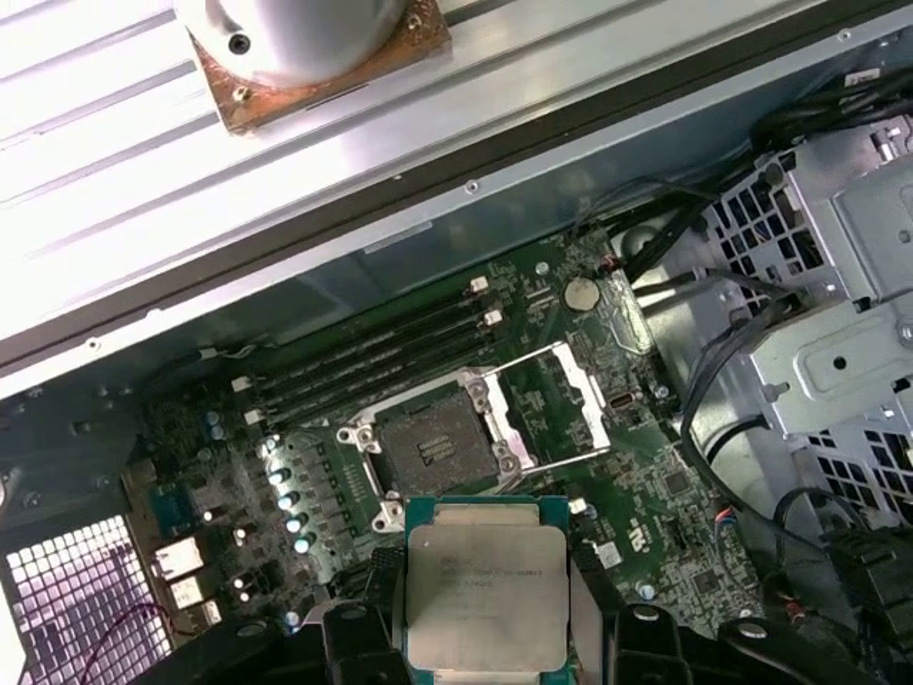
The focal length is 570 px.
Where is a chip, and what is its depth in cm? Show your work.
Pixel: (435, 448)
Endpoints: (390, 467), (483, 430)
Apparent size = sqrt((483 - 390)^2 + (467 - 430)^2) = 100 px
Real size ≈ 5.8 cm
Distance from the camera = focal length * real size / apparent size = 570 * 5.8 / 100 = 33.1 cm
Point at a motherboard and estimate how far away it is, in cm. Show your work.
Pixel: (511, 377)
Endpoints: (179, 609), (672, 418)
Apparent size = sqrt((672 - 179)^2 + (609 - 418)^2) = 529 px
Real size ≈ 29.3 cm
Distance from the camera = focal length * real size / apparent size = 570 * 29.3 / 529 = 31.6 cm
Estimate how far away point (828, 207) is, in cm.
25.7
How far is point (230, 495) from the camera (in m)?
0.331
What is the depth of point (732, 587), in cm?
32.3
